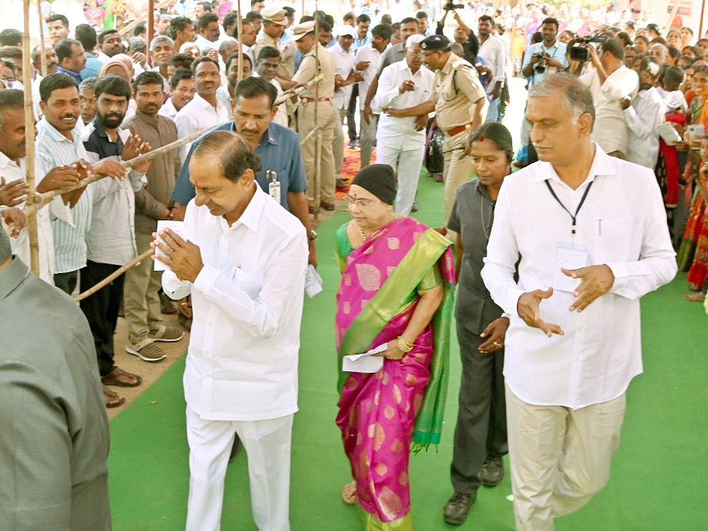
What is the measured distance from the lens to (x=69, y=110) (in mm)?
4627

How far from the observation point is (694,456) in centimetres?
457

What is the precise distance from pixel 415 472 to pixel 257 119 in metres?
1.92

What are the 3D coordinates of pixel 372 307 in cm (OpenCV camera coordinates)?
(8, 17, 365)

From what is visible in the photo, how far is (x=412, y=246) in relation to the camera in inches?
143

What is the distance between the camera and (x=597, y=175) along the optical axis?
3.10 metres

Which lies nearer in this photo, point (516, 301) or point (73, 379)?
point (73, 379)

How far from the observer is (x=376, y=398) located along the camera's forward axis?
3677mm

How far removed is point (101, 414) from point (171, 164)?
12.8 feet

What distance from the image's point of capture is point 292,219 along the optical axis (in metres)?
3.31

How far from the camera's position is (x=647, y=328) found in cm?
639

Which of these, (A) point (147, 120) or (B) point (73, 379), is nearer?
(B) point (73, 379)

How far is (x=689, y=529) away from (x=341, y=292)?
1825 mm

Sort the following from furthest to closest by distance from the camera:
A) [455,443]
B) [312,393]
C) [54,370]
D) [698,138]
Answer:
[698,138] → [312,393] → [455,443] → [54,370]

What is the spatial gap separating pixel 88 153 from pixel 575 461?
3242mm

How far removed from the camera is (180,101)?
22.7 ft

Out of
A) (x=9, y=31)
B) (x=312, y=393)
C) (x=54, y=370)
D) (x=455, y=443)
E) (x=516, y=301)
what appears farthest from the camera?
(x=9, y=31)

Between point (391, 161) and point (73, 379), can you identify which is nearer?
point (73, 379)

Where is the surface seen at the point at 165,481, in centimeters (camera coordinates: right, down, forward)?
(-89, 102, 428)

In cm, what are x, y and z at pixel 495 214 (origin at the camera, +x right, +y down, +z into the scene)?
(53, -19, 341)

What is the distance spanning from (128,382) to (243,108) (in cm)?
181

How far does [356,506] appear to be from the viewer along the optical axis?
4.11m

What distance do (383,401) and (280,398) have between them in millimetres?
515
